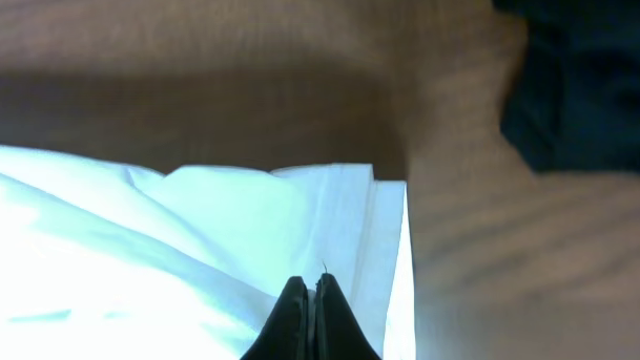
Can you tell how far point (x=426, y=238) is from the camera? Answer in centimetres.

Approx. 18.4 centimetres.

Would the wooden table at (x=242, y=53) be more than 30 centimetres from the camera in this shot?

No.

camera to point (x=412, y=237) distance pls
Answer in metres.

Approx. 0.185 metres.

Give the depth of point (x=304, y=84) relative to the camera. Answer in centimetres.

Approx. 16.9 centimetres.

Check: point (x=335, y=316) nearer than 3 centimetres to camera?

No.

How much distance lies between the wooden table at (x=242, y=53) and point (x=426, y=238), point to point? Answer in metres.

Approx. 0.136 metres.

